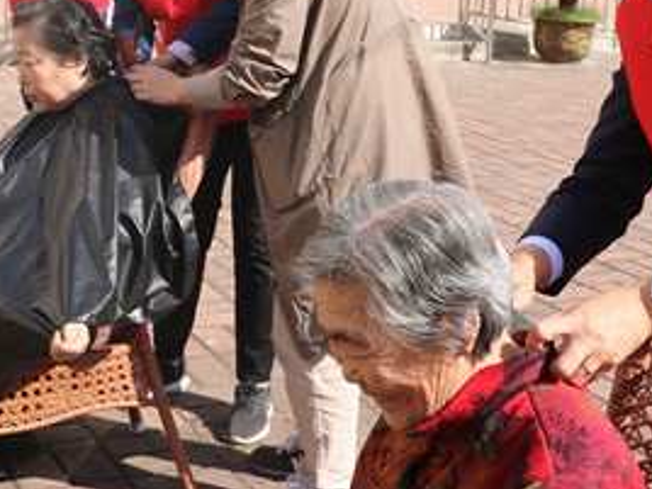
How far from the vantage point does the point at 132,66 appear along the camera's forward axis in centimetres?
453

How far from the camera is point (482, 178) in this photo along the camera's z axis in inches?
318

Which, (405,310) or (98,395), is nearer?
(405,310)

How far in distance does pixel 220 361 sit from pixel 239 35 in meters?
1.70

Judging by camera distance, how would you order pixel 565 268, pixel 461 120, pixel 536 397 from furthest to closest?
pixel 461 120
pixel 565 268
pixel 536 397

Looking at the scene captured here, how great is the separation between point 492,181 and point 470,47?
17.9 ft

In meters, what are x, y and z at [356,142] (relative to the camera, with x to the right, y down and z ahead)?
(0.08, -0.25, 3.64)

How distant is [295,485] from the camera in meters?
3.88

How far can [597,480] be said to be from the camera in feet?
5.44

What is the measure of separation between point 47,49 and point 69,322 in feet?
2.72

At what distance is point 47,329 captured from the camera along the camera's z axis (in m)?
3.72

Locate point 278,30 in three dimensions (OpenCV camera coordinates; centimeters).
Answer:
(-11, -51, 356)

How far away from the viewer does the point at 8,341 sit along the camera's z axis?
372 cm

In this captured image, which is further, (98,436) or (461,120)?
(461,120)

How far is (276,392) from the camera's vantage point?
15.7 feet

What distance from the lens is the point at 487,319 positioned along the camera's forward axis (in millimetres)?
1792

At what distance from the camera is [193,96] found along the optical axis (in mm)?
3910

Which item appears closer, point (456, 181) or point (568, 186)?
point (568, 186)

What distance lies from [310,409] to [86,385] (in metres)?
0.60

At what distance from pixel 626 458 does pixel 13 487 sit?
2.67 meters

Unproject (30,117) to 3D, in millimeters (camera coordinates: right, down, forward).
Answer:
(-825, -355, 4204)

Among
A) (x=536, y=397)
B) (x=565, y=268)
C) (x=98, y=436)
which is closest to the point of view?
(x=536, y=397)

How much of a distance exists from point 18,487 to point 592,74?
9.37 metres
